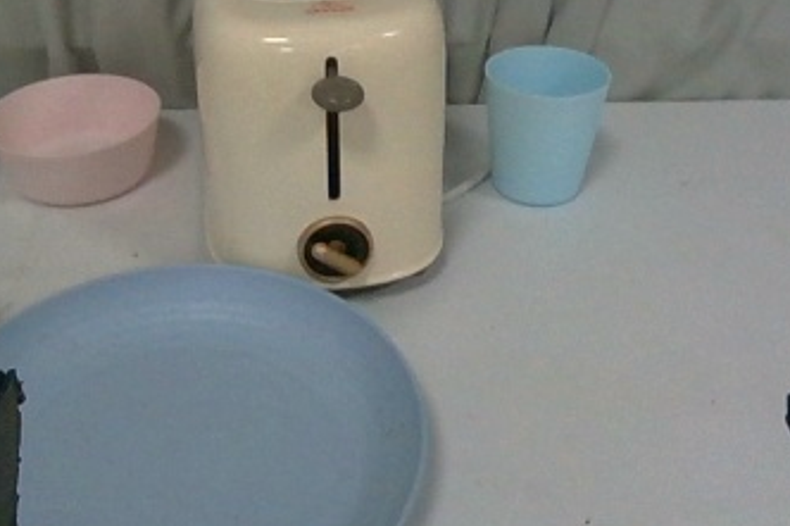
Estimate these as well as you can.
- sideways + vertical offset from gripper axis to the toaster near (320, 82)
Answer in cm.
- Move 0.4 cm right and 12.0 cm down.
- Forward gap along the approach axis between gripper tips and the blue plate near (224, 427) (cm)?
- Approx. 24.3 cm.
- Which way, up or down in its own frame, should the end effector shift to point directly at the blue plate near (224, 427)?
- Shift down.
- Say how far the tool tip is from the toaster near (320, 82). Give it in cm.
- I estimate 34.9 cm.
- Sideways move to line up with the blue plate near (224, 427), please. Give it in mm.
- Estimate: 40 mm left.
